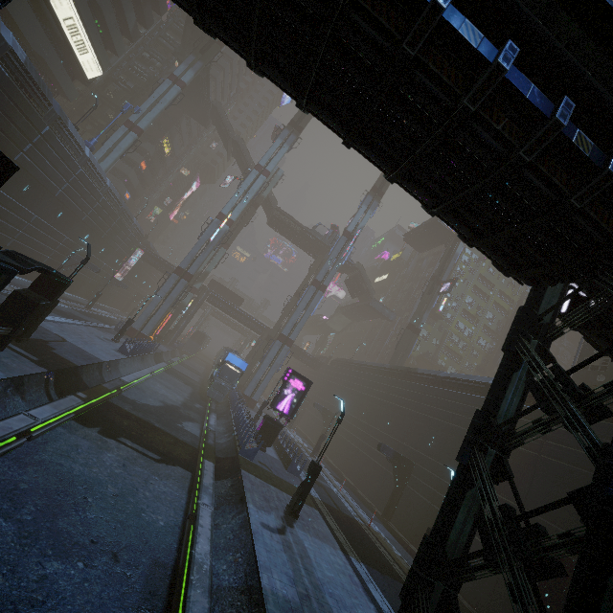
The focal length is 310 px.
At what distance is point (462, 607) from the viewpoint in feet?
51.7

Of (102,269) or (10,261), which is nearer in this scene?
(10,261)

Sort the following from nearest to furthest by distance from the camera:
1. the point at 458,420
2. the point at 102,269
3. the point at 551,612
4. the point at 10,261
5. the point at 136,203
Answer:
1. the point at 10,261
2. the point at 551,612
3. the point at 458,420
4. the point at 102,269
5. the point at 136,203

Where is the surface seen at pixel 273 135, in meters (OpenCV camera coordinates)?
(-7.22, -37.34, 66.94)

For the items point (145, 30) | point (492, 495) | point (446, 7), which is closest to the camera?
point (446, 7)

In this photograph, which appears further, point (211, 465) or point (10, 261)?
point (211, 465)

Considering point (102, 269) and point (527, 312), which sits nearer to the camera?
point (527, 312)

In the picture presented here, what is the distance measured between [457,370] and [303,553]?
58368 mm

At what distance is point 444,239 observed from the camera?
53594 mm

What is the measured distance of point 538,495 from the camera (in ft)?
56.4

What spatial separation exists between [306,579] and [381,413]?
2624cm

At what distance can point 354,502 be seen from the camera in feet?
78.4

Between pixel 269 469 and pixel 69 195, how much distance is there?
31906 mm

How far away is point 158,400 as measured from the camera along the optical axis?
2312cm

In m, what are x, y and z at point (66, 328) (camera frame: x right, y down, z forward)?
(-17.71, 1.59, 22.62)

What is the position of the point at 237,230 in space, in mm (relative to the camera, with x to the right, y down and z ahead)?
(-11689, -12818, 51594)

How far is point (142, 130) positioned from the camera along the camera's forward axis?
38906 millimetres

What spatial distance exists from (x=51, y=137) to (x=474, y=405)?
131 feet

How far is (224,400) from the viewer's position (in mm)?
35844

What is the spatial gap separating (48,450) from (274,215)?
50637 millimetres

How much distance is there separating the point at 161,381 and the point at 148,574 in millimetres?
23755

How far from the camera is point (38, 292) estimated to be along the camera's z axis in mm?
13484

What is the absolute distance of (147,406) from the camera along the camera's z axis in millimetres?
20484
